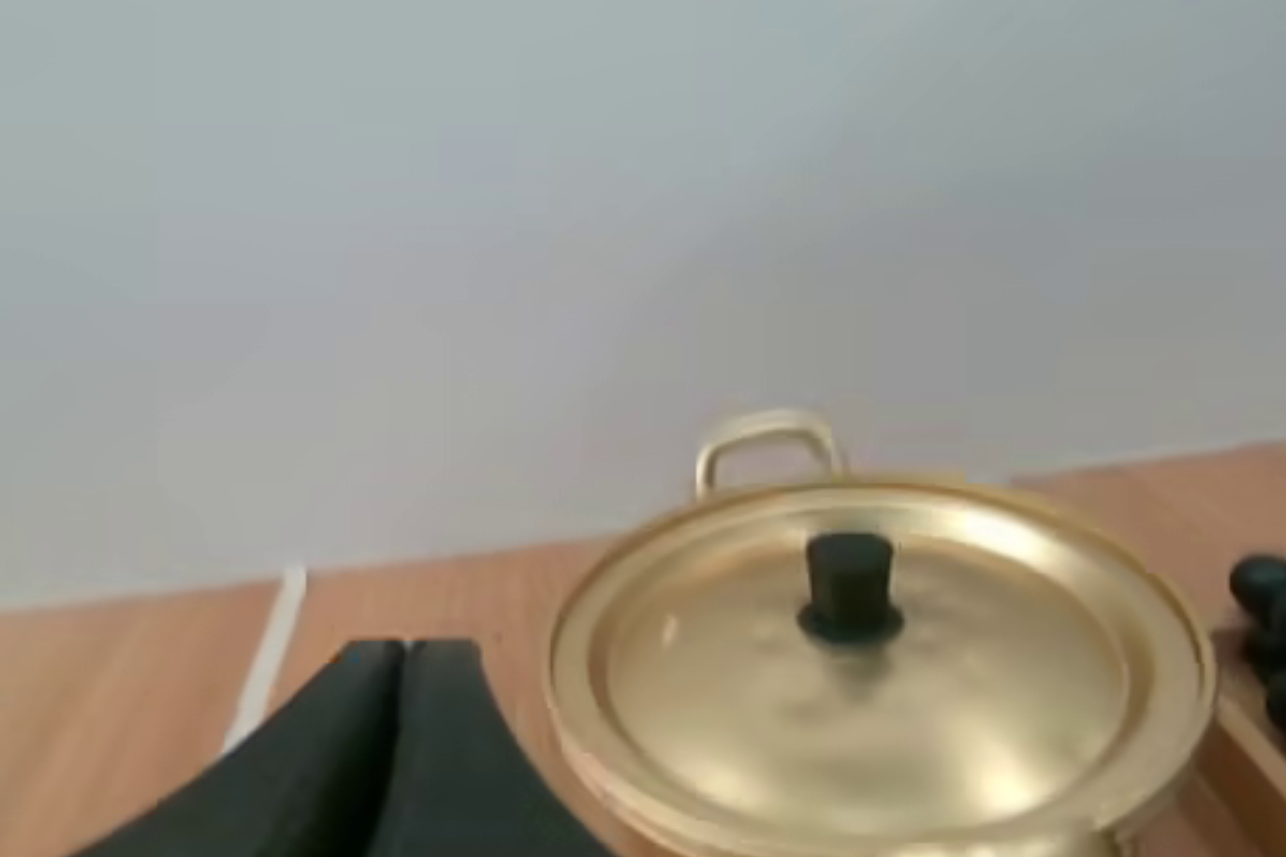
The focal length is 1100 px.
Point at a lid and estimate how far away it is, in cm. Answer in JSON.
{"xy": [843, 670], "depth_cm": 27.8}
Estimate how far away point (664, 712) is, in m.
0.285
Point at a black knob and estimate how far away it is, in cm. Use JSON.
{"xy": [849, 608], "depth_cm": 28.7}
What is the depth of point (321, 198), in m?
0.451
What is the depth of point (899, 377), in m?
0.486
